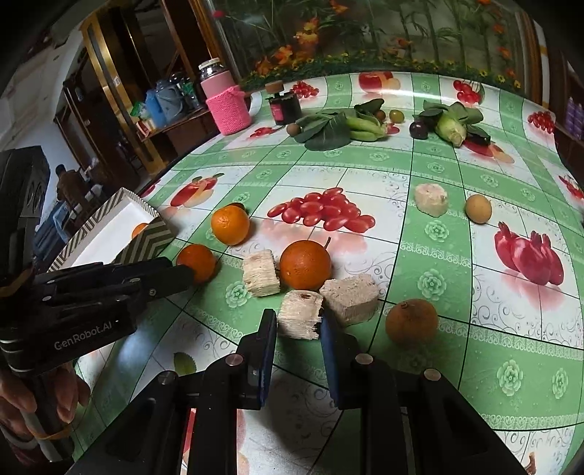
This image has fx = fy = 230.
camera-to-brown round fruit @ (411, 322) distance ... 9.4 cm
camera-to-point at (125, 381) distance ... 12.7 cm
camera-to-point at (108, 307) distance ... 7.4 cm
